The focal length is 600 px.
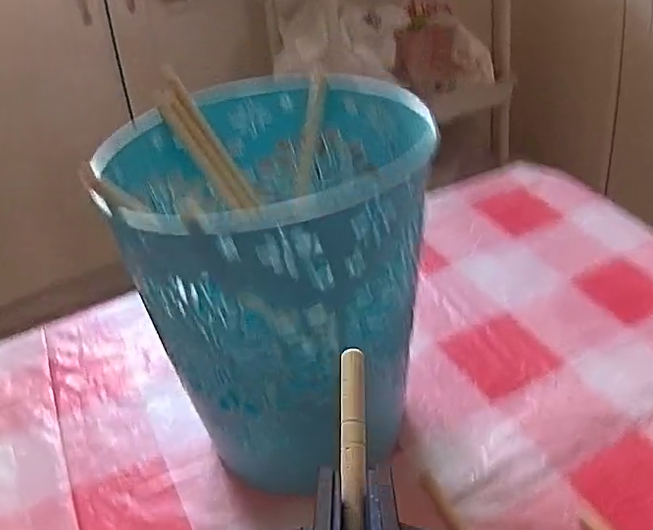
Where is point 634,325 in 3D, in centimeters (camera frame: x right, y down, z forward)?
(19.1, 3.4, 33.8)

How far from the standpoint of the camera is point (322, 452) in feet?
0.819

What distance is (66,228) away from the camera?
40.68 inches

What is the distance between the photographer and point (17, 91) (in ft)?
2.868

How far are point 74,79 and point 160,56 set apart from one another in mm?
149

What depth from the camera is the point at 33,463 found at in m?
0.293

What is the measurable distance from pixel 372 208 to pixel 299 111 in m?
0.109

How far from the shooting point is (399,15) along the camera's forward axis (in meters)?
0.803

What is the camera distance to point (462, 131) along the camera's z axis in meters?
1.044

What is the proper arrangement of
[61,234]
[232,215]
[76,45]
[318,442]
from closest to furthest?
[232,215], [318,442], [76,45], [61,234]

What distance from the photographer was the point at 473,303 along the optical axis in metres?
0.373

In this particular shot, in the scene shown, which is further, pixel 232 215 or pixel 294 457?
pixel 294 457

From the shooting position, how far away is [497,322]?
356mm

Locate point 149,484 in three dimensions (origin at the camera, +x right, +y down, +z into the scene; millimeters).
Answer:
(-90, 109, 281)

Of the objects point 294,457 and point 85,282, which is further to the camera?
point 85,282

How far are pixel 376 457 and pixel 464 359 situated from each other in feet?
0.288

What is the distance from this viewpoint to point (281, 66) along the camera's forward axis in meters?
0.846

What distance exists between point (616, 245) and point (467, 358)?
0.165 m

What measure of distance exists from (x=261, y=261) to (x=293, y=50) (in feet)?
2.368

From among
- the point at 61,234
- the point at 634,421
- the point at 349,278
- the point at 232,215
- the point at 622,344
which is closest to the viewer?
the point at 232,215

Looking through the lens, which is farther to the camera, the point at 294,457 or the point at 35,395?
the point at 35,395

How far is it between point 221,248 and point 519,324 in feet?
0.761

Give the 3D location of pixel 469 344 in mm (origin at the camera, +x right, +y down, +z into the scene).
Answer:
(84, 46, 344)
